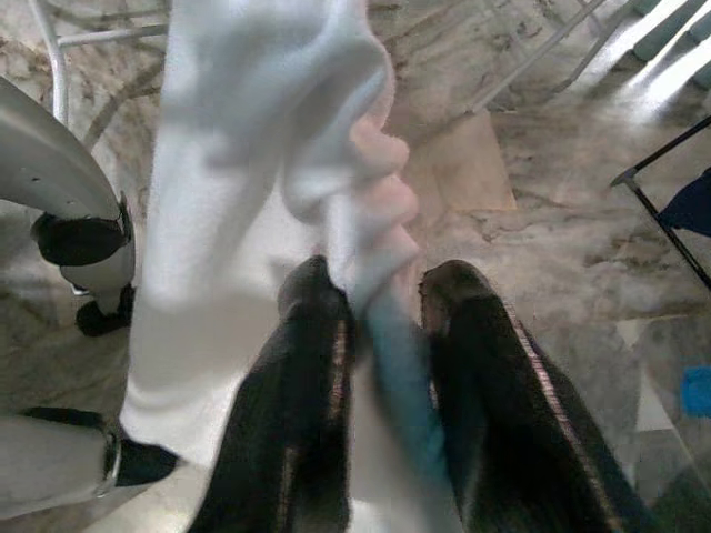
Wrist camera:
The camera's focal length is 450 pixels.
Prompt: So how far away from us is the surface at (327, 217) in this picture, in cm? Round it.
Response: 8

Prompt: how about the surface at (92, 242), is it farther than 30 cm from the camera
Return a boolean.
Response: True

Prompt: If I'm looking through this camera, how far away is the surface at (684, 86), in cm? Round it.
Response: 143

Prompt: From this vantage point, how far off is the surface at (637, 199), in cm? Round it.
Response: 118

